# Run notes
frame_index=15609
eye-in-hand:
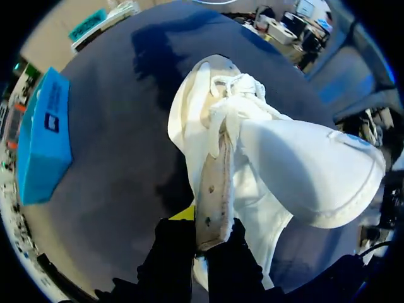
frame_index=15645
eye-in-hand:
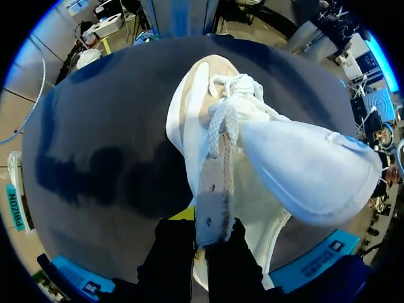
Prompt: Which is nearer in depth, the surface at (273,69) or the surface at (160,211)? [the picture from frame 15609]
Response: The surface at (160,211) is nearer the lens.

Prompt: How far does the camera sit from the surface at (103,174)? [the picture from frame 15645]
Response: Close to 209 millimetres.

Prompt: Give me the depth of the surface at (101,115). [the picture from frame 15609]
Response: I'd say 235 millimetres.

